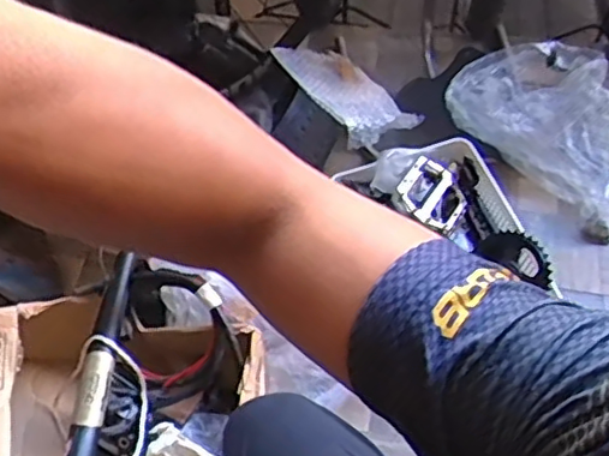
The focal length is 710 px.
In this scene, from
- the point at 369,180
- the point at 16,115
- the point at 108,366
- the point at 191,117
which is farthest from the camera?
the point at 369,180

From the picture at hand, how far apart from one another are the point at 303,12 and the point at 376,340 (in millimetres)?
1063

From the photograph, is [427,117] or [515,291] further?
[427,117]

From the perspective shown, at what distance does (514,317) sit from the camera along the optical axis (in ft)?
0.922

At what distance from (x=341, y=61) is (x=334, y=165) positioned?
0.556 ft

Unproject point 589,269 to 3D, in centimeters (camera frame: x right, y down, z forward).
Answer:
(43.1, 6.3, 105.8)

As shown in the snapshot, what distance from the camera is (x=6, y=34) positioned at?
0.715ft

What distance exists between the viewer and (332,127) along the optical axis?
1.061m

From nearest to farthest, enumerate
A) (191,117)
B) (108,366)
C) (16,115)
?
(16,115), (191,117), (108,366)

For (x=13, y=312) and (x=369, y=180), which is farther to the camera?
(x=369, y=180)

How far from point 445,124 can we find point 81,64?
0.920 meters

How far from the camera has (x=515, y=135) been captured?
43.00 inches

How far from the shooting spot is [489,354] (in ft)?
0.907

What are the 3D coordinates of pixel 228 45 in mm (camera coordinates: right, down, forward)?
(-120, -292, 1137)

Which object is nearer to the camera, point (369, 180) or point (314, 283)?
point (314, 283)

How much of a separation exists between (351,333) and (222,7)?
45.30 inches

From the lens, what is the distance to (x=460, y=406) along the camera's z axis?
0.278 metres

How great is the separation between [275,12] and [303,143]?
38.7cm

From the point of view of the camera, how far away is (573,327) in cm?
27.3

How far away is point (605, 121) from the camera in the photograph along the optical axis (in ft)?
3.748

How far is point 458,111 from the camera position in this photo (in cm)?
112.6

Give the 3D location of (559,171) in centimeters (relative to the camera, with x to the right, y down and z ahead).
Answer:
(39.9, -8.9, 109.7)

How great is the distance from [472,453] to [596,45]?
116.4 cm
